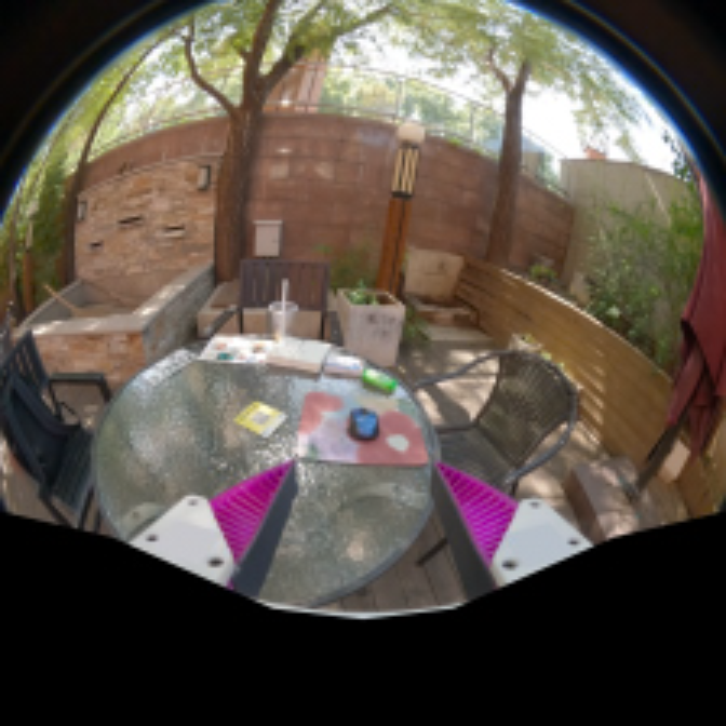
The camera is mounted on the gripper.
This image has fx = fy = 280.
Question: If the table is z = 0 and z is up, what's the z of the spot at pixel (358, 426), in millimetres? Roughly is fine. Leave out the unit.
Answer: 34

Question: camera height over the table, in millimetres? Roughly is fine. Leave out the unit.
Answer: 402

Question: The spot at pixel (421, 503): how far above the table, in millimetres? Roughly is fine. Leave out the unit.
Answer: 0

